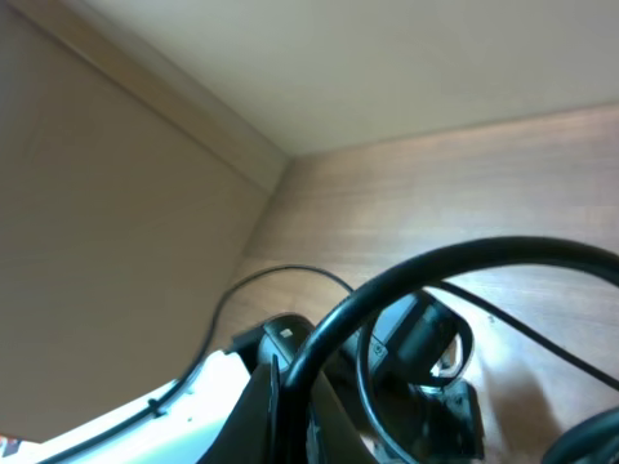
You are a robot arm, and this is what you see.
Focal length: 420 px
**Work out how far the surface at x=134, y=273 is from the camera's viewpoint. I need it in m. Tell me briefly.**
The range from the camera to the surface at x=134, y=273 is 0.856 meters.

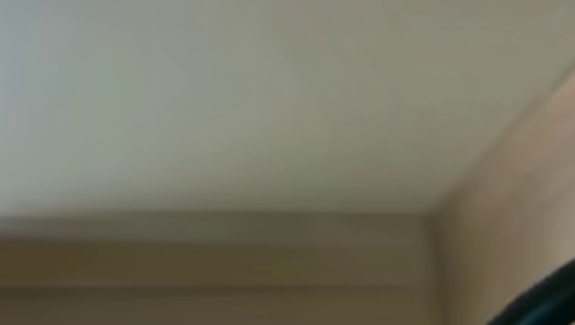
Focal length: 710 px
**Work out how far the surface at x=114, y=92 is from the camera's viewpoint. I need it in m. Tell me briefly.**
The range from the camera to the surface at x=114, y=92 is 0.703 meters.

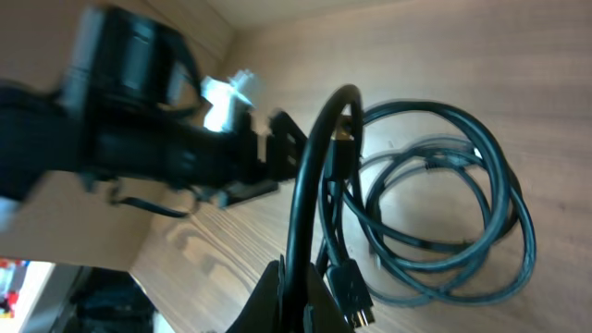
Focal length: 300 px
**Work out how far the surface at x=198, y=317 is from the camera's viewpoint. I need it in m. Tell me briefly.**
The range from the camera to the surface at x=198, y=317 is 0.620 meters.

